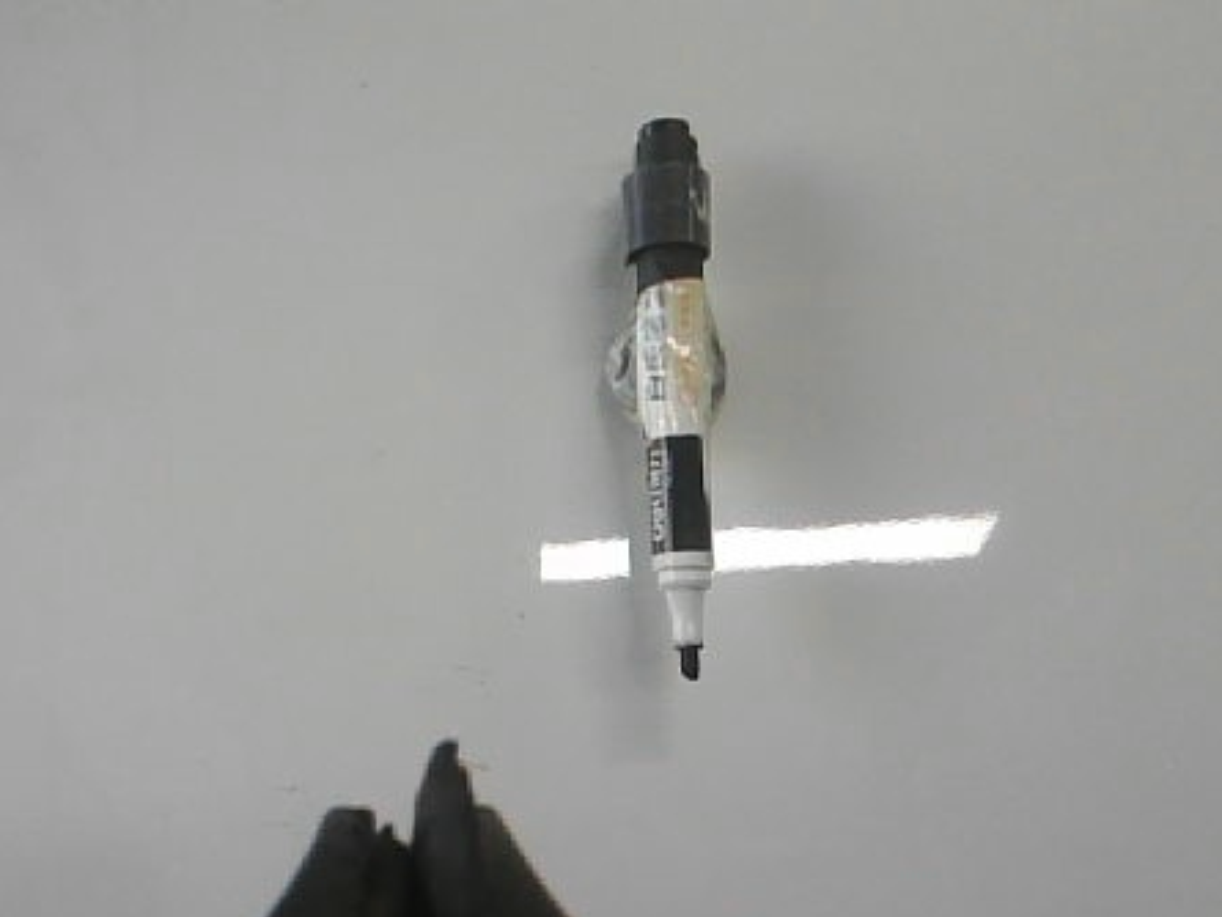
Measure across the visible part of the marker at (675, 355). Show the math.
Physical size ≈ 13.7 cm
Edge pixels: (664, 119), (691, 678)
Size in the image = √((691 - 664)² + (678 - 119)²) = 560 px
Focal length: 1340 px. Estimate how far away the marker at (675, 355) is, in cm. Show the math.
Depth = focal length × physical size / size in the image = 1340 × 13.7 / 560 = 32.8 cm
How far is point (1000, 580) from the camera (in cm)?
34.5
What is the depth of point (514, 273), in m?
0.355
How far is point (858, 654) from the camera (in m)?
0.346
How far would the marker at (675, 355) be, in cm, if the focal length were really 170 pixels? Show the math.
Depth = focal length × physical size / size in the image = 170 × 13.7 / 560 = 4.2 cm
